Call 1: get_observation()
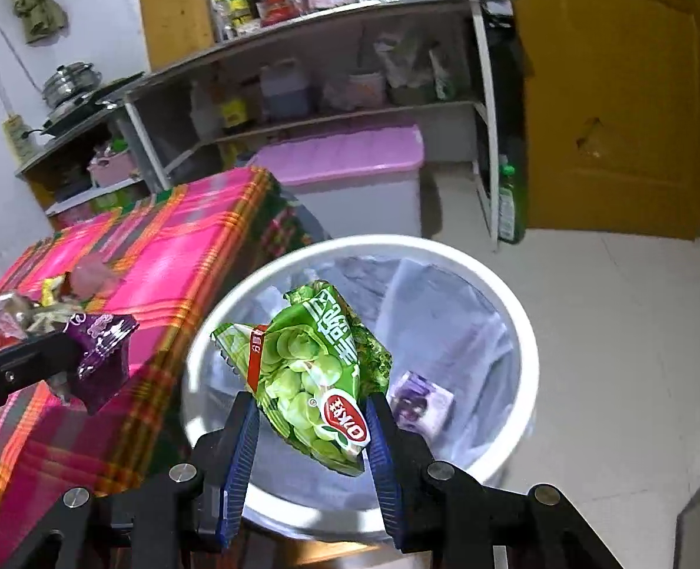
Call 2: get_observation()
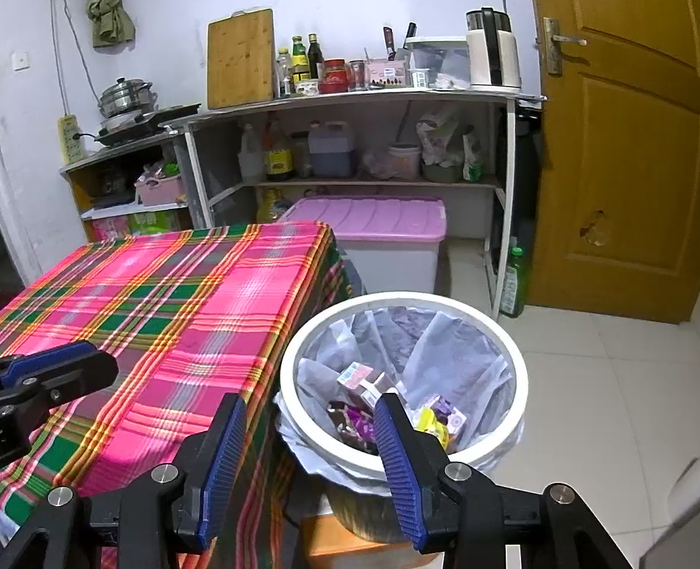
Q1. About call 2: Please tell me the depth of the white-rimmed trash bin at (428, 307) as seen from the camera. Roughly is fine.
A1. 17 inches.

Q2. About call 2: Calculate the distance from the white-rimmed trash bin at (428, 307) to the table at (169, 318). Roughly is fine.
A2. 12 inches.

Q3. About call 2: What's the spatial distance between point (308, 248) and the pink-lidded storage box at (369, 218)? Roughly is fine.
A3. 25 inches.

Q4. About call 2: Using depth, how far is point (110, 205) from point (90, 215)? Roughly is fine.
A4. 5 inches.

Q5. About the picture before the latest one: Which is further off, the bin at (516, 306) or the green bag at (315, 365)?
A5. The bin.

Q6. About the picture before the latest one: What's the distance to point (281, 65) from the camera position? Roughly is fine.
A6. 41 inches.

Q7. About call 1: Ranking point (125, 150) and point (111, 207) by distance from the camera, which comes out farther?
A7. Point (111, 207).

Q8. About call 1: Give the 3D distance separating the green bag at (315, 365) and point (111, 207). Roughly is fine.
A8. 57 inches.

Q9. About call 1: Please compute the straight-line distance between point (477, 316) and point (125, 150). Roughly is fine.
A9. 46 inches.

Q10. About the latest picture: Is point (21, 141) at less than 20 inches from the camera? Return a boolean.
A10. False

